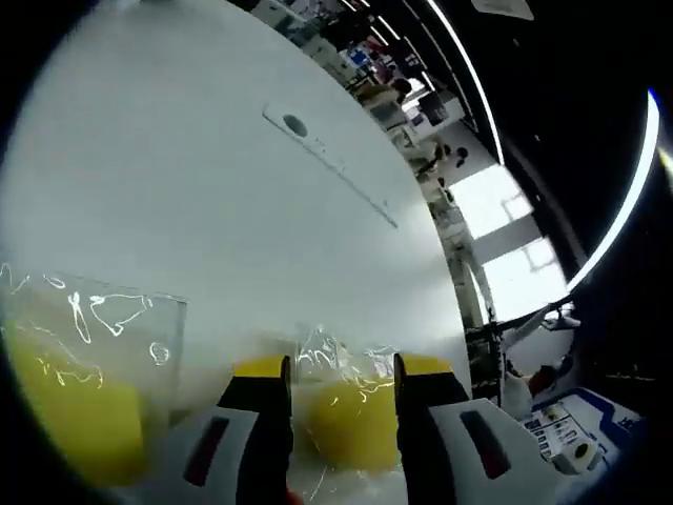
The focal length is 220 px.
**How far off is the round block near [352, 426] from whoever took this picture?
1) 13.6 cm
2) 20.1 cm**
1)

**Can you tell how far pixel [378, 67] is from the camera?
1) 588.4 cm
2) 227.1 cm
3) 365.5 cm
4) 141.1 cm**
2)

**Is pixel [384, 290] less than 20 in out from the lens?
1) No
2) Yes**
2)

